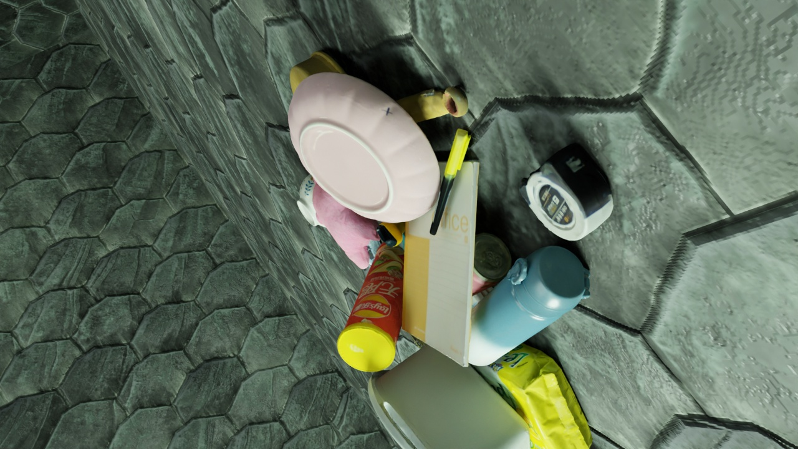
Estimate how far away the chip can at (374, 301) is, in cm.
76.9
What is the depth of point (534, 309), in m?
0.555
